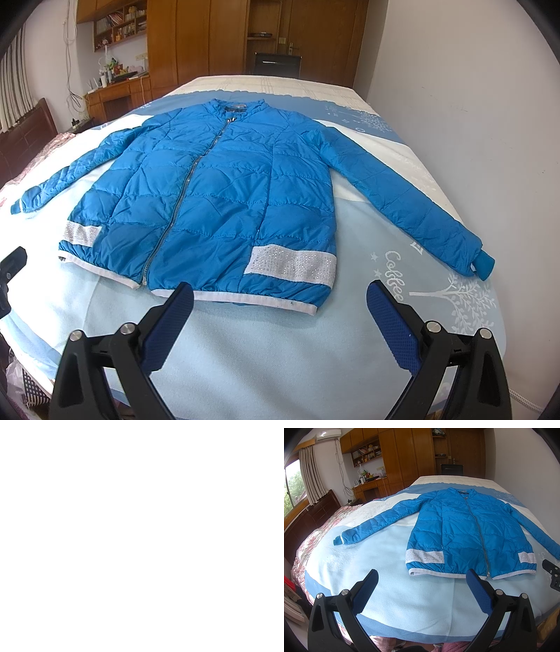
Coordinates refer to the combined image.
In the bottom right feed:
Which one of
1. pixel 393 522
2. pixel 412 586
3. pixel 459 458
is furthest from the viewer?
pixel 459 458

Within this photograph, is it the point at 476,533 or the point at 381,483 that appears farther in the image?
the point at 381,483

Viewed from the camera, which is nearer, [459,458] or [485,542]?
[485,542]

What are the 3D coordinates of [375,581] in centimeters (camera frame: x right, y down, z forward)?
(-5.0, 4.0, 9.7)

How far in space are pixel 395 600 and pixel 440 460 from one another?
2.362 m

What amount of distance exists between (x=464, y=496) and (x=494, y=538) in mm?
332

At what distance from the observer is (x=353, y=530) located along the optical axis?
1.211ft

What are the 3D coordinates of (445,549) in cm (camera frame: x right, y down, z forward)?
(5.3, 1.5, 25.8)

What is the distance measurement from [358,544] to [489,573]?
1.389 ft

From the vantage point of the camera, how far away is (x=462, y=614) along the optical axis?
16.3cm

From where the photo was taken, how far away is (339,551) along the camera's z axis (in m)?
0.327

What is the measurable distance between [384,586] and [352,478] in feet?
10.139

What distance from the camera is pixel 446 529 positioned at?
0.310 metres

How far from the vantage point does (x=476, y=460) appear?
158.3 cm

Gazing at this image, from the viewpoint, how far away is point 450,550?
254 millimetres

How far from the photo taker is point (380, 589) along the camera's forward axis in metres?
0.218

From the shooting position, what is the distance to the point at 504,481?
1113 mm
